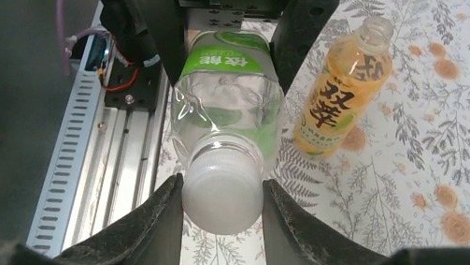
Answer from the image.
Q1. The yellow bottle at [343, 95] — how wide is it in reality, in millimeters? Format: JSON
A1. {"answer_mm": 57}

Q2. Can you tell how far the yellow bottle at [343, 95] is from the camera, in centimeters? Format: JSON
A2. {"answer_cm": 35.7}

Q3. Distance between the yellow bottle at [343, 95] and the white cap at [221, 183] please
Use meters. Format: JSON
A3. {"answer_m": 0.254}

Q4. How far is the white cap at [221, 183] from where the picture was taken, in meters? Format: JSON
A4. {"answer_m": 0.138}

